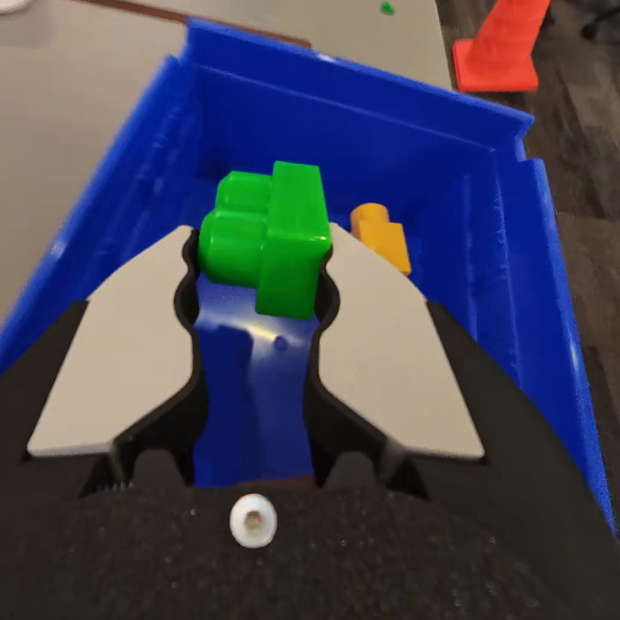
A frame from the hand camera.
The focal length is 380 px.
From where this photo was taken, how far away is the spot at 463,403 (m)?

It's about 0.076 meters away.

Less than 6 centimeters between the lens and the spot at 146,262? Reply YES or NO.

NO

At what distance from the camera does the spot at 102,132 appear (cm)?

About 26.6 centimeters from the camera.

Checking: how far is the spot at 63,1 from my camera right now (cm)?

The spot at 63,1 sits about 30.1 centimeters away.

